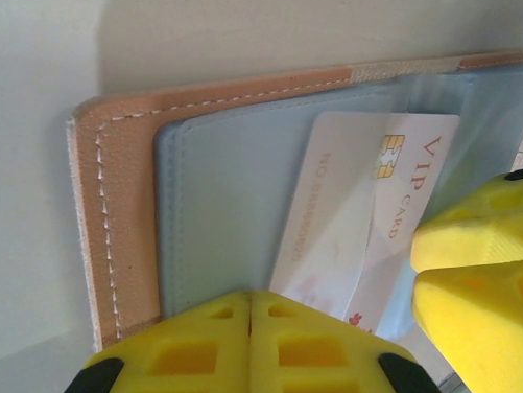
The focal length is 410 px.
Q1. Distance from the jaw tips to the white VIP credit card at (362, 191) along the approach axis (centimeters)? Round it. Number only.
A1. 2

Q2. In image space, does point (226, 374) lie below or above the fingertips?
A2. below

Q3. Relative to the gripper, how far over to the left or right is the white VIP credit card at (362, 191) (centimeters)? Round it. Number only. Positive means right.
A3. +3

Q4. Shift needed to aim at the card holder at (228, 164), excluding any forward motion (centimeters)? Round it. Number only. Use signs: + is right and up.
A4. +0, +4

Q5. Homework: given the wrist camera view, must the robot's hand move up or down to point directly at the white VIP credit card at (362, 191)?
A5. up

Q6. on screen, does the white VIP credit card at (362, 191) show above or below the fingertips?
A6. above

